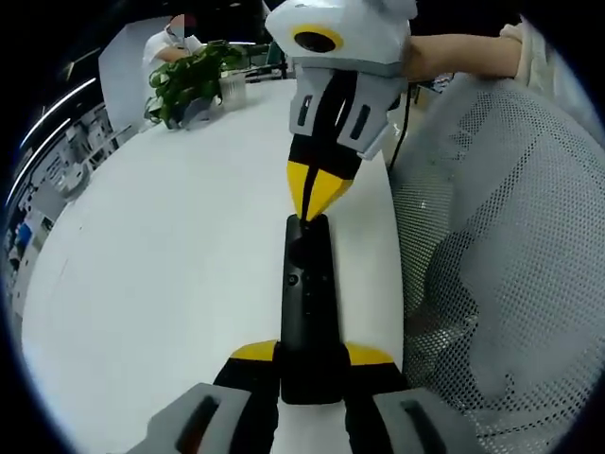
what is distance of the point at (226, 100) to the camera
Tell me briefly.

The camera is separated from the point at (226, 100) by 0.468 m.

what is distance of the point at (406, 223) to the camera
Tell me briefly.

The camera is separated from the point at (406, 223) by 0.199 m.

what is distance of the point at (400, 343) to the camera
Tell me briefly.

The camera is separated from the point at (400, 343) by 0.121 m.

